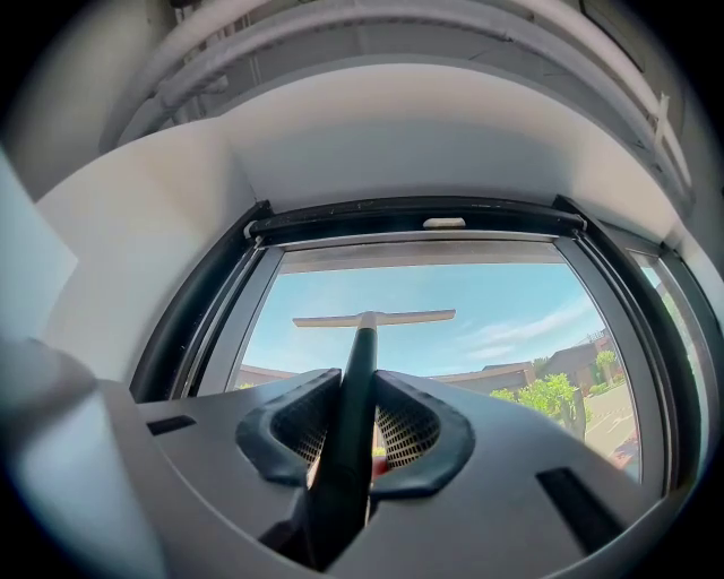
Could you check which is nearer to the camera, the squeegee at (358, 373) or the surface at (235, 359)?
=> the squeegee at (358, 373)
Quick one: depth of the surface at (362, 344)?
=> approx. 4.9 inches
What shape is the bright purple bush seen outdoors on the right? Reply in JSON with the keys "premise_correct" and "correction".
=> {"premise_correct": false, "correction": "The bush outdoors on the right is bright green, not purple, and it looks rounded and leafy."}
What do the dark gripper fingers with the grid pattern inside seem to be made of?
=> Flexible rubber or plastic
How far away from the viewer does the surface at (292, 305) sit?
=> approx. 13.0 inches
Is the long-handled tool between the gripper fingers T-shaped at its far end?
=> Yes, its far end has a crossbar that makes a T shape.
